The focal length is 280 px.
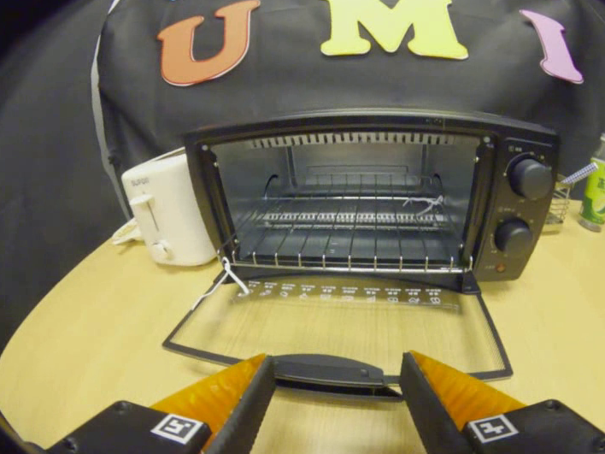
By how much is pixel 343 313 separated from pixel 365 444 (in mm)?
141

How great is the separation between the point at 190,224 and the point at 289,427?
0.868 feet

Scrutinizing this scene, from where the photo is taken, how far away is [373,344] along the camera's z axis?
205 mm

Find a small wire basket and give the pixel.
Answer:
(559, 205)

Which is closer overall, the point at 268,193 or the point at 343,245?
the point at 343,245

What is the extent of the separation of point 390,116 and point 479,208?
0.381 feet

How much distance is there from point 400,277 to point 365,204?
0.138m

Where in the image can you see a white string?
(227,267)

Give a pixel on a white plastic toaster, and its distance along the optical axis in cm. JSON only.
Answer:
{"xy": [167, 208], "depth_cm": 30.5}

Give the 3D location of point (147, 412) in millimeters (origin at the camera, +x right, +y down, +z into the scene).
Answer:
(-58, 69, 64)

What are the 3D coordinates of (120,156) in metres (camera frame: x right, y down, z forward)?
(-0.592, -0.279, 0.736)

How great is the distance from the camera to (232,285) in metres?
0.315

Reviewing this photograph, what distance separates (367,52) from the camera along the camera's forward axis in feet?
1.621

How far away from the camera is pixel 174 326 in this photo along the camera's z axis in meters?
0.258

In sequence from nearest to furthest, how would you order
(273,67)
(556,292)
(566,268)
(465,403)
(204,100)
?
(465,403) → (556,292) → (566,268) → (273,67) → (204,100)

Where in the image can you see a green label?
(600, 184)

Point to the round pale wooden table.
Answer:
(598,325)

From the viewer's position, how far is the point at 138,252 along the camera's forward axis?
0.439m

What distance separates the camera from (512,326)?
18.4cm

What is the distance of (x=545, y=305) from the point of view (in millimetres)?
191

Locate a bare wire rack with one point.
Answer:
(349, 234)

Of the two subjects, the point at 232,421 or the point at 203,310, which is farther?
the point at 203,310

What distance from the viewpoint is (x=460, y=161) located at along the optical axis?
0.237m
